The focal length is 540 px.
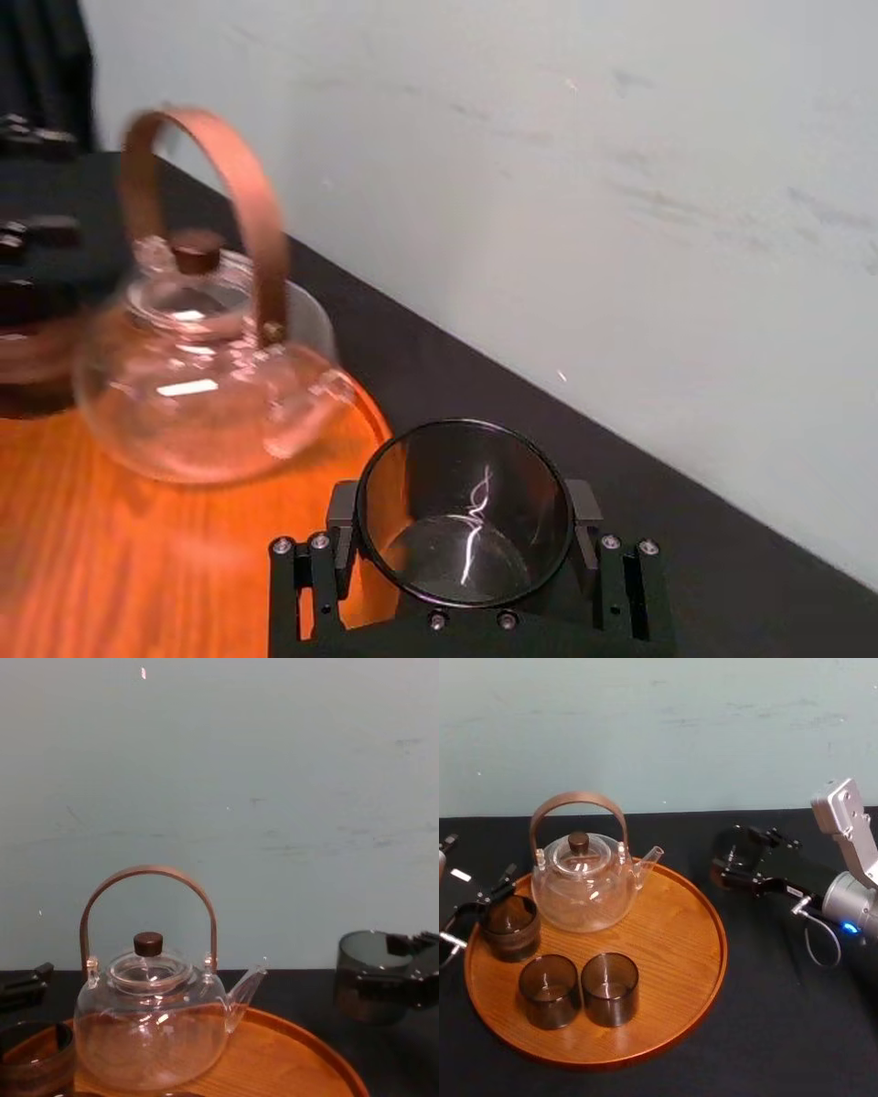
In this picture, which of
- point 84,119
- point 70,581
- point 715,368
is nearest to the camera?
point 70,581

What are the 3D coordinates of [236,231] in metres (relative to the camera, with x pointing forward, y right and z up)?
(0.591, -0.225, 0.116)

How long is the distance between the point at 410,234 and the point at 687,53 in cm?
25.5

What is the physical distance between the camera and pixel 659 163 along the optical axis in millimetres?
319

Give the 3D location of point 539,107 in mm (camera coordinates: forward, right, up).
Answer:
(358, 65, 153)

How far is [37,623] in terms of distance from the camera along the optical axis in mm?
229

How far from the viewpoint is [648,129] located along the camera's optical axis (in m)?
0.32

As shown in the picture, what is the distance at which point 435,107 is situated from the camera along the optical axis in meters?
0.41

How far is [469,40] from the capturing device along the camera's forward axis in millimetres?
377

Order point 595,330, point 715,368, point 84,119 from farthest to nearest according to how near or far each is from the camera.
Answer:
point 84,119, point 595,330, point 715,368

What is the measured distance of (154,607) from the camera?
24.0cm

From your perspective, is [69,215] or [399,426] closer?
[399,426]

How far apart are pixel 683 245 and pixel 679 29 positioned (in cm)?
11.7

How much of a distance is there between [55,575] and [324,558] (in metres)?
0.18

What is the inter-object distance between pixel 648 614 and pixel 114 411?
10.44 inches

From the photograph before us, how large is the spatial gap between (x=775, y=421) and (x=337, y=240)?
411 millimetres

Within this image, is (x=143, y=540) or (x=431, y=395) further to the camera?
(x=431, y=395)

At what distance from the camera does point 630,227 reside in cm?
34.2

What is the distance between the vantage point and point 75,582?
0.24 meters

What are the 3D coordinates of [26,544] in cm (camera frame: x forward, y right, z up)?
(25.8, -20.0, -10.0)

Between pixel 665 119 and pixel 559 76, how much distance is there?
0.08 m

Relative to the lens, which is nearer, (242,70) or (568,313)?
(568,313)

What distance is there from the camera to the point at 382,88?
44.6 centimetres
